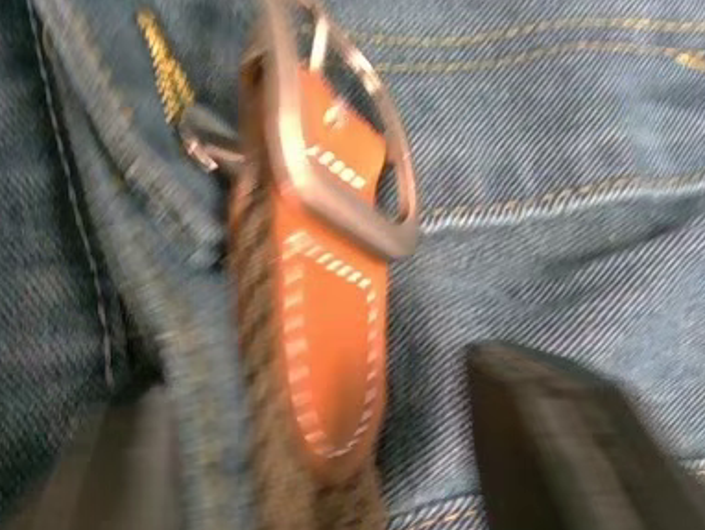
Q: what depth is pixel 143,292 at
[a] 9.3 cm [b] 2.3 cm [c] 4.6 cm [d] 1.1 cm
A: [a]
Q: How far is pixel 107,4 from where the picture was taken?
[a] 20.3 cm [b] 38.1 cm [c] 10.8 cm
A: [c]
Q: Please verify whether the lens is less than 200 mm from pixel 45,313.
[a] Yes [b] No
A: [a]
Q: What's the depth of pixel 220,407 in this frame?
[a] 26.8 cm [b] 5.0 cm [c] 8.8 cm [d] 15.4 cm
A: [c]
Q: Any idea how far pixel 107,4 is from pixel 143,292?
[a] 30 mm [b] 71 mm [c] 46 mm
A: [c]
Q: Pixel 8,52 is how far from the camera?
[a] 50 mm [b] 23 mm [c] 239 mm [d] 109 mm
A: [d]
